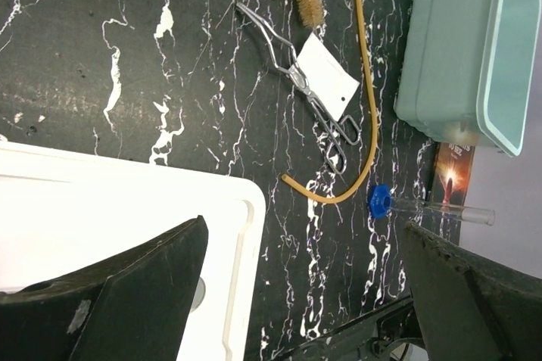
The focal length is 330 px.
Exercise: find the lateral displacement from the fingertips to the tan rubber tube seen at (x=326, y=200). Give it in centimeters.
Answer:
Right: 2.9cm.
Robot, how far are your fingertips from the brush seen at (x=310, y=18) in centimeters?
Answer:
29.3cm.
Give the along-axis distance from the fingertip plane to the tan rubber tube seen at (x=326, y=200). Give it in centimeters.
Answer:
17.3cm.
